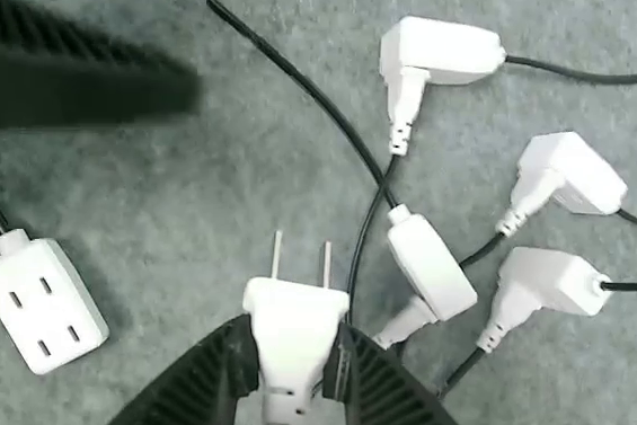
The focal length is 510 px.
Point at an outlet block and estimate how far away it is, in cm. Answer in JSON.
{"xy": [43, 304], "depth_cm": 20.3}
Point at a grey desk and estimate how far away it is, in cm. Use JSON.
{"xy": [158, 188], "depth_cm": 22.8}
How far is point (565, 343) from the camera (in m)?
0.292
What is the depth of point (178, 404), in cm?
9.8
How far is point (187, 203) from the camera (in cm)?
23.2
